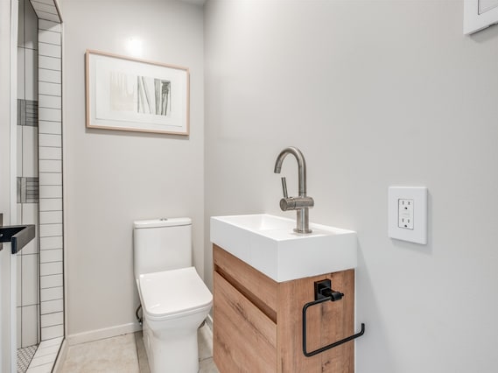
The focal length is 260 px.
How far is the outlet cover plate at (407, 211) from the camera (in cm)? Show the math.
Endpoints: (408, 186), (408, 242)
Actual size ~ 13.0 cm
Size in pixels = 242 - 186 = 56 px
Distance = focal length * actual size / size in pixels = 260 * 13.0 / 56 = 60.4 cm
